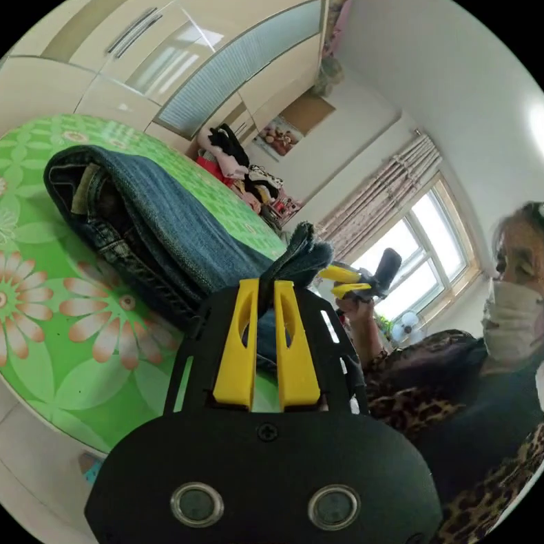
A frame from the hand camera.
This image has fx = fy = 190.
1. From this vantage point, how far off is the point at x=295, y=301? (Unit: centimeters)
Around 10.4 cm.
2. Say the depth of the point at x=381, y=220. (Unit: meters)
Around 2.549 m.
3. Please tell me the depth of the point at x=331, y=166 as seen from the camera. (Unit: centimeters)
Around 256.8 cm.
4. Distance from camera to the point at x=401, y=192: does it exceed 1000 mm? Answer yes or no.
Yes.
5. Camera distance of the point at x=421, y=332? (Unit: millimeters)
Around 2666 mm.
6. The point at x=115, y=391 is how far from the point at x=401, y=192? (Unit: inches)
Around 127.5 in.
